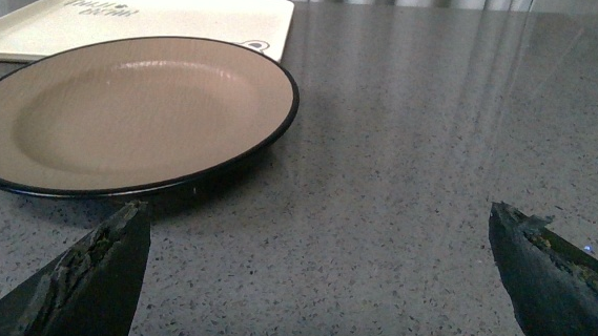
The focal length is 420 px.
Distance from the end of the fingers to the tan plate at 135,116, please. In millimetres, please.
256 mm
